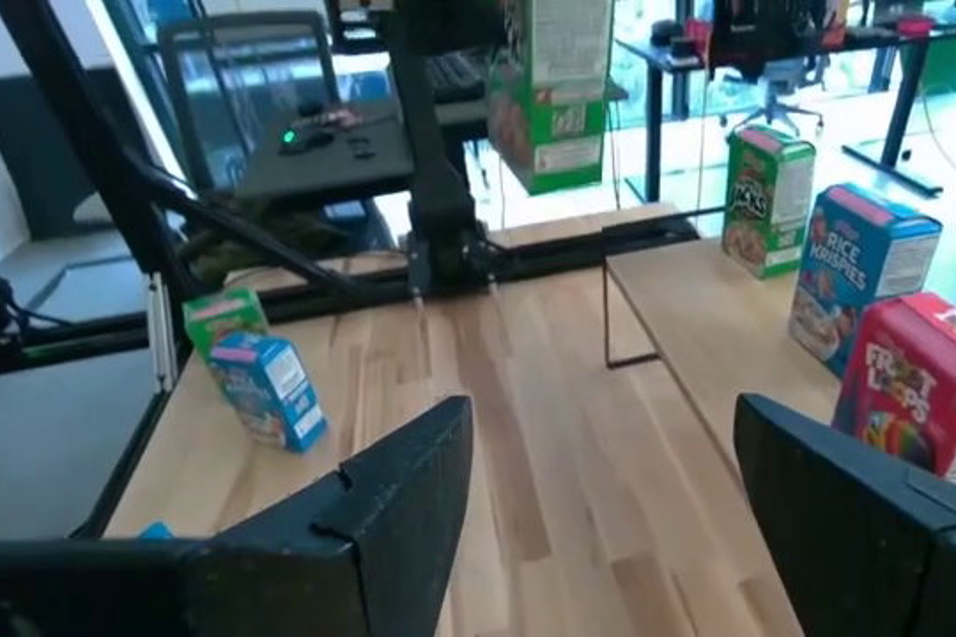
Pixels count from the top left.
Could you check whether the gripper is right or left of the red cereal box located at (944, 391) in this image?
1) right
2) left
2)
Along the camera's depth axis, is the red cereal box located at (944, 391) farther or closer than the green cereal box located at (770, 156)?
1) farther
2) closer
2)
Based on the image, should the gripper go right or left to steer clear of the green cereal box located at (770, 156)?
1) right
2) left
2)
